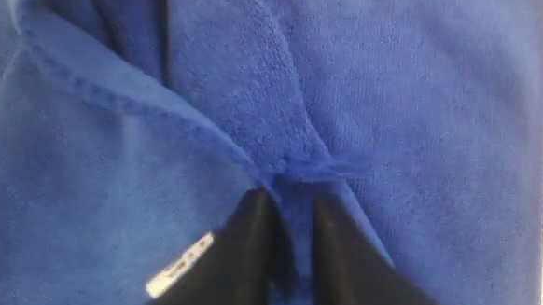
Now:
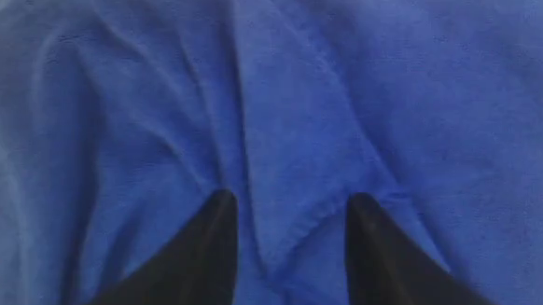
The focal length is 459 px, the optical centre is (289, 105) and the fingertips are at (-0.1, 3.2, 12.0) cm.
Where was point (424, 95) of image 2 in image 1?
[356, 65]
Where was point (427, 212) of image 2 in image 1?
[359, 183]
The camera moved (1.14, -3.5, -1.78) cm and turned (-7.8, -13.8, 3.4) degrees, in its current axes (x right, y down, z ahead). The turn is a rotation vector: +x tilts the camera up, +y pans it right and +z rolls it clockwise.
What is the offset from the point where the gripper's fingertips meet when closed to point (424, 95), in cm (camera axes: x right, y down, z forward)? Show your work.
Match in image 1: (356, 65)
Lens distortion: small
Without the rotation = (356, 65) rotated by (7.8, 13.8, -3.4) degrees = (474, -12)
Disparity in y = -12 − 95 = -107 px
Pixels from centre = -12 − 105 = -117 px
Depth = (focal length × move down − pixels from centre × move ahead) ÷ disparity = (459 × (-3.5) − (-117) × (-1.78)) ÷ (-107) = (-1606.5 − 208.26) ÷ (-107) = -1814.76 ÷ (-107) = 17.0 cm
Right of the camera = (x − centre x) × depth ÷ focal length = (424 − 289) × 17.0 ÷ 459 = 5.0 cm
Down from the camera = (y − centre y) × depth ÷ focal length = (95 − 105) × 17.0 ÷ 459 = -0.4 cm
Offset = (right, down, depth) − fingertips = (5.0, -0.4, 17.0) − (-0.1, 3.2, 12.0) = (5.1, -3.6, 5.0) cm
Would closing now pinch that exact spot? no
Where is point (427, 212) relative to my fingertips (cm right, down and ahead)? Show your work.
Match in image 1: (359, 183)
Lens distortion: small
Without the rotation = (359, 183) rotated by (7.8, 13.8, -3.4) degrees = (480, 115)
Disparity in y = 115 − 212 = -97 px
Pixels from centre = 115 − 105 = 10 px
Depth = (focal length × move down − pixels from centre × move ahead) ÷ disparity = (459 × (-3.5) − 10 × (-1.78)) ÷ (-97) = (-1606.5 − (-17.8)) ÷ (-97) = -1588.7 ÷ (-97) = 16.4 cm
Right of the camera = (x − centre x) × depth ÷ focal length = (427 − 289) × 16.4 ÷ 459 = 4.9 cm
Down from the camera = (y − centre y) × depth ÷ focal length = (212 − 105) × 16.4 ÷ 459 = 3.8 cm
Offset = (right, down, depth) − fingertips = (4.9, 3.8, 16.4) − (-0.1, 3.2, 12.0) = (5.0, 0.6, 4.4) cm
Would closing now pinch that exact spot? no
